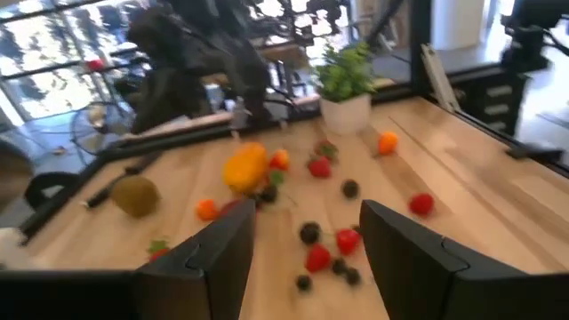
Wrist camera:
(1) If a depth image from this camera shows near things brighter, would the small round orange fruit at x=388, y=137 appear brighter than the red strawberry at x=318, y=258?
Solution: no
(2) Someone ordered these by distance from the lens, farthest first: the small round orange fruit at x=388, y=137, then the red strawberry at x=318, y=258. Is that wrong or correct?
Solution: correct
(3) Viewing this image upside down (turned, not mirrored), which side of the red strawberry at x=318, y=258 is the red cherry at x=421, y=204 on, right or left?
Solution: left
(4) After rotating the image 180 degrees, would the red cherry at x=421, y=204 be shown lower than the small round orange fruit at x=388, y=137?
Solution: no
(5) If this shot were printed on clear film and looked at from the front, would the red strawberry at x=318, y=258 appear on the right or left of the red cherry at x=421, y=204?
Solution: left
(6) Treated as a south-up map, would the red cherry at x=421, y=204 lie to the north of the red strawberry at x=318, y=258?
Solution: no
